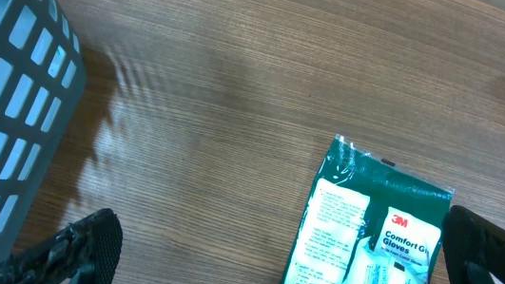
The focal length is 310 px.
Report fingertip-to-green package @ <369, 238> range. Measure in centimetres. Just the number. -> 21.8
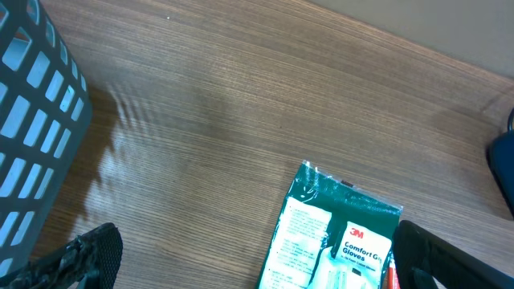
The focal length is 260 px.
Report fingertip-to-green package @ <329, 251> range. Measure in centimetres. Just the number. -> 21.8
